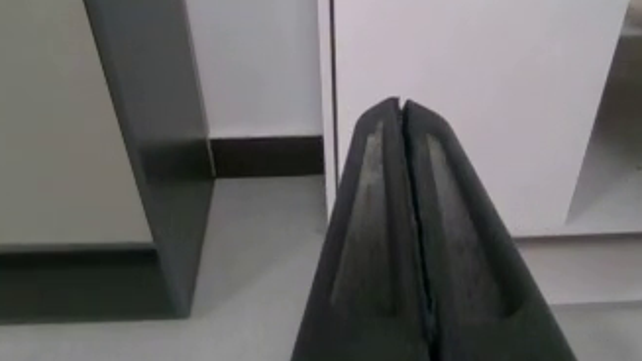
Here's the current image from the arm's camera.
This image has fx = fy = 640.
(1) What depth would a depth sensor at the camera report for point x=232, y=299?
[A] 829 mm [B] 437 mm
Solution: [A] 829 mm
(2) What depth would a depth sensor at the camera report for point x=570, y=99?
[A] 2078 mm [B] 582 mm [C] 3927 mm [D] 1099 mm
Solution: [B] 582 mm
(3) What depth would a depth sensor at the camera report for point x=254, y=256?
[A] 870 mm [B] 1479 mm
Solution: [A] 870 mm
